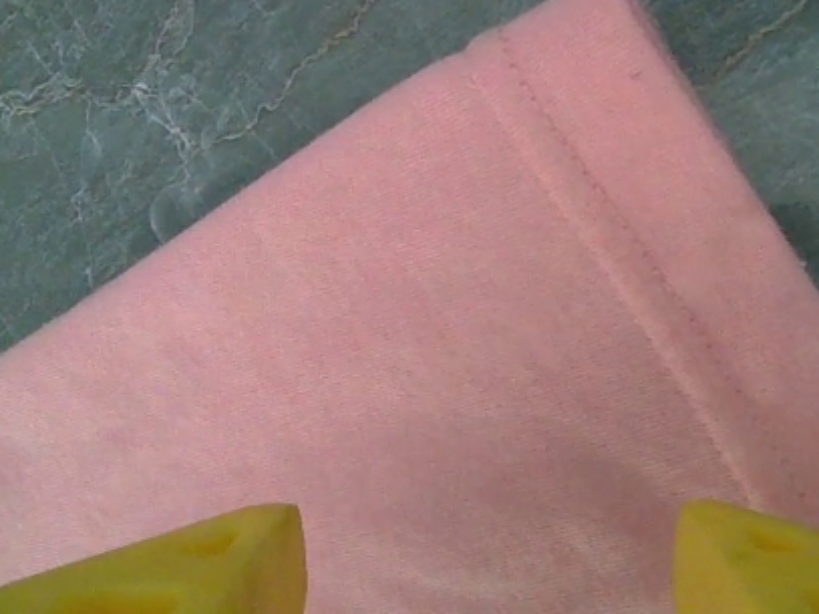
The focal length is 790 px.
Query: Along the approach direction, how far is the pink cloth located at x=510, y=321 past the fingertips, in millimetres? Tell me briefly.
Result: 30 millimetres from the fingertips.
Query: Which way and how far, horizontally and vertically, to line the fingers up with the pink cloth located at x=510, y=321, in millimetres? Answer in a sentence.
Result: Jog 3 millimetres right and 12 millimetres up.
